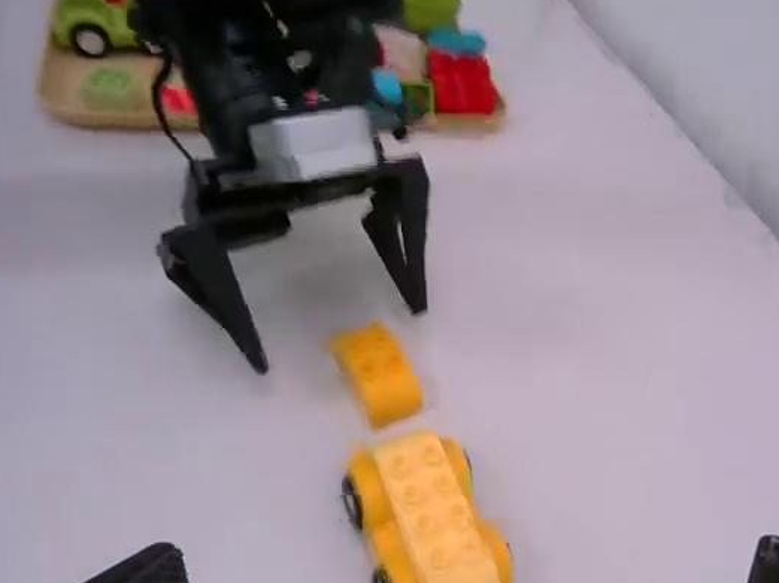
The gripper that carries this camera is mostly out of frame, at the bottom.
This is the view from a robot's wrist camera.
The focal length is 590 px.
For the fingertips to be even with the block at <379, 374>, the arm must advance 22 centimetres.
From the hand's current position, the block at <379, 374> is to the left.
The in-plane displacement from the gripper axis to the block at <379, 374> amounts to 5 centimetres left and 8 centimetres down.
